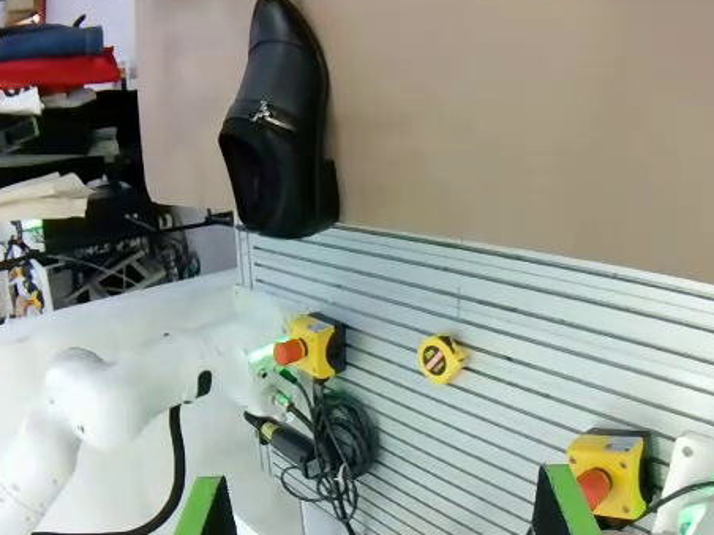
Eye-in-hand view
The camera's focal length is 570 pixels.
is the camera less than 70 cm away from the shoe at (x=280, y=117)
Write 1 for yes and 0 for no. 1
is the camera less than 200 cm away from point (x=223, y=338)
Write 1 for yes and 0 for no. 1
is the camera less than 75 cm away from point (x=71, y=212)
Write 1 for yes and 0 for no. 0
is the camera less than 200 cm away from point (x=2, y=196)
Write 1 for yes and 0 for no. 1
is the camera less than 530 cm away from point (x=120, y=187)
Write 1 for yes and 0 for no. 1
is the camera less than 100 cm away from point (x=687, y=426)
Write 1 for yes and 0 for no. 1
